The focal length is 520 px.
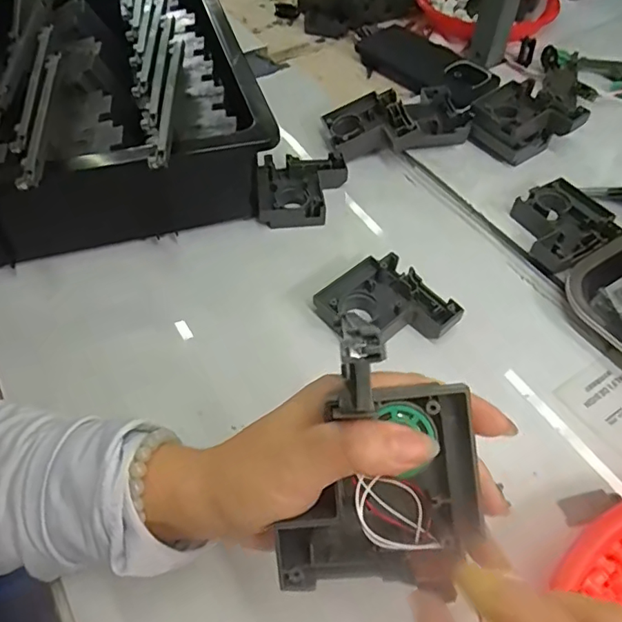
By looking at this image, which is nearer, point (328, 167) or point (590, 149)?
point (328, 167)

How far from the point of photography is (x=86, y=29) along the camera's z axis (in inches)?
18.39

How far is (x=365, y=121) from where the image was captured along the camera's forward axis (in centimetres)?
52.8

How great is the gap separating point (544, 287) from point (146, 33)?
38.9cm

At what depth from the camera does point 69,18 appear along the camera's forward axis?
459 mm

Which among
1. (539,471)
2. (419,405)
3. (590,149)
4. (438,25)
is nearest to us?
(419,405)

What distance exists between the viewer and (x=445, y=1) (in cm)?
70.3

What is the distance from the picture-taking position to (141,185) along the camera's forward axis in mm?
388

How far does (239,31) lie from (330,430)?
2.153ft

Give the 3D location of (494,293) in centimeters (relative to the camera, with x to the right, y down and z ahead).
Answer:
(14.5, -1.4, 41.0)

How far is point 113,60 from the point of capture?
42.7 centimetres

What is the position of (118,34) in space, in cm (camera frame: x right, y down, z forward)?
(-16.1, -23.1, 43.5)

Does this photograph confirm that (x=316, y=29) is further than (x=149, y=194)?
Yes

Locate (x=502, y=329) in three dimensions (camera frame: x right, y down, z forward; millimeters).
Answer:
(144, 14, 391)

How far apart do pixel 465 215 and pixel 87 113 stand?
0.326m

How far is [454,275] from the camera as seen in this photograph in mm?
415

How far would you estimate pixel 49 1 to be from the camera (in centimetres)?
45.1

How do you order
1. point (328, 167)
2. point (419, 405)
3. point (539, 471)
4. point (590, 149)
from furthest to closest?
1. point (590, 149)
2. point (328, 167)
3. point (539, 471)
4. point (419, 405)

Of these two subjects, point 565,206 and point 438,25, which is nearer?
point 565,206

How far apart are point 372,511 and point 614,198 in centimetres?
41.1

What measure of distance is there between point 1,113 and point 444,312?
0.358 meters

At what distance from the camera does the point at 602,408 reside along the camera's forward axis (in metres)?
0.356

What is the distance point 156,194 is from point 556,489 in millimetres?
346
